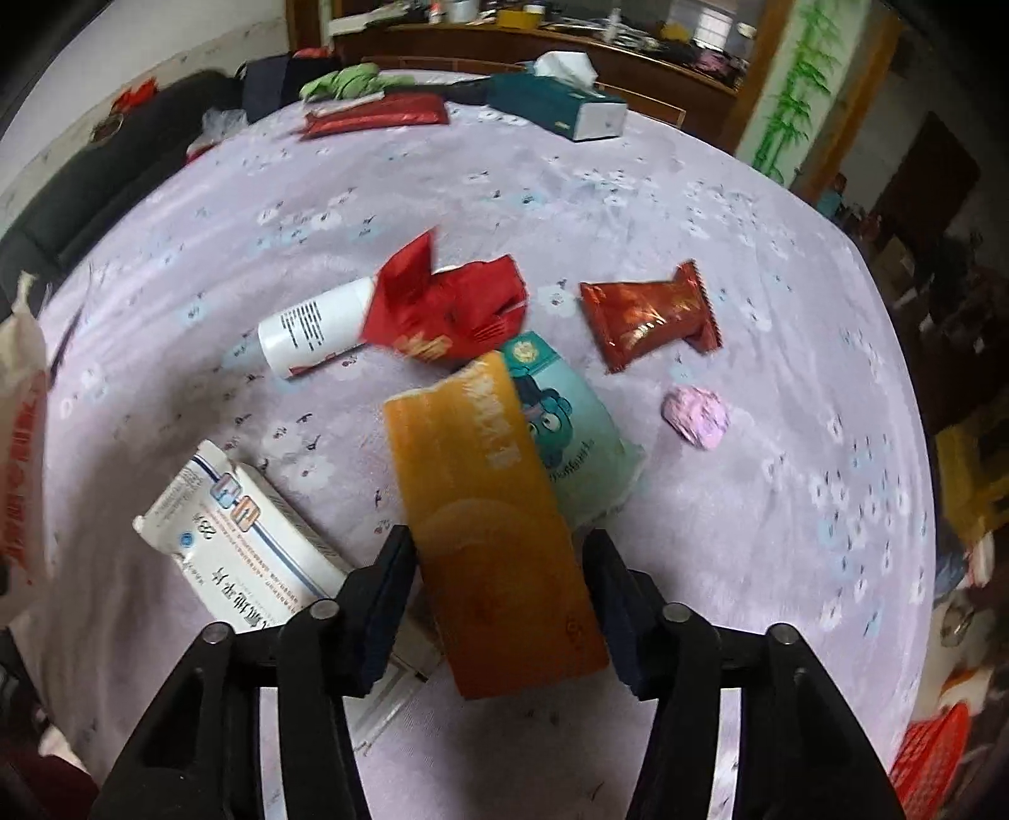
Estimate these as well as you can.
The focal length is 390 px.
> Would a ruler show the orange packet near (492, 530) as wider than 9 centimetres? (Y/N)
N
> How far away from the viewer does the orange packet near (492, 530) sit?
10.3 centimetres
